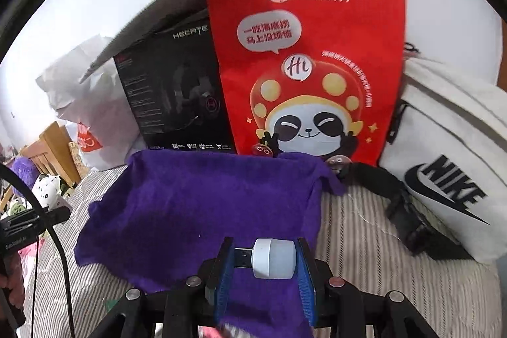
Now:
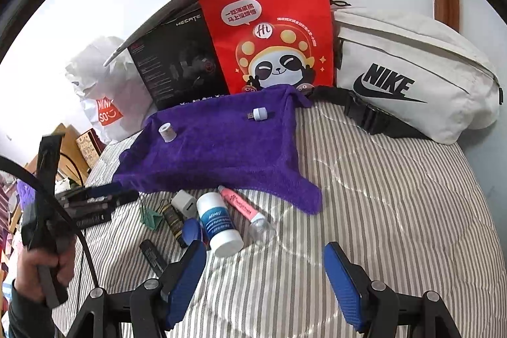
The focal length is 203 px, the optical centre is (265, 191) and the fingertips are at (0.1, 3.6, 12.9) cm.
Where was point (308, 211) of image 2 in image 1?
out of view
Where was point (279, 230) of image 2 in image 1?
out of view
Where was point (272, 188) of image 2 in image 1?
out of view
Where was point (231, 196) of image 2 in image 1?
out of view
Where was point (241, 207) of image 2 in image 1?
out of view
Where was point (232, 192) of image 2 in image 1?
[215, 332]
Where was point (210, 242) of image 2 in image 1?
out of view
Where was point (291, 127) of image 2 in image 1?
[313, 236]
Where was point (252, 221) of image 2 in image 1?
out of view
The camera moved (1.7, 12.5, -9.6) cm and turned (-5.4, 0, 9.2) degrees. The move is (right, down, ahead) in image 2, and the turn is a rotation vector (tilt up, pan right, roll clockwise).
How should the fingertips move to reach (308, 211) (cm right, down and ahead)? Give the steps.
Same point in image 1: out of view, so can't triangulate
Depth by eye: about 23.3 cm
Right of the camera: about 5.1 cm
Down from the camera: about 2.4 cm
Offset = (right, down, depth) - fingertips = (5.1, 2.4, 23.3) - (0.1, 3.6, 12.9) = (5.0, -1.2, 10.4) cm
Would closing now pinch that exact spot? no
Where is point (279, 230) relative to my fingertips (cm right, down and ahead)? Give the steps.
Same point in image 1: out of view, so can't triangulate
Depth by eye: about 23.5 cm
Right of the camera = (x - centre x) * depth / focal length = (279 - 265) * 23.5 / 203 = 1.6 cm
Down from the camera = (y - centre y) * depth / focal length = (230 - 191) * 23.5 / 203 = 4.5 cm
Offset = (right, down, depth) - fingertips = (1.6, 4.5, 23.5) - (0.1, 3.6, 12.9) = (1.5, 0.9, 10.6) cm
Would closing now pinch that exact spot? no
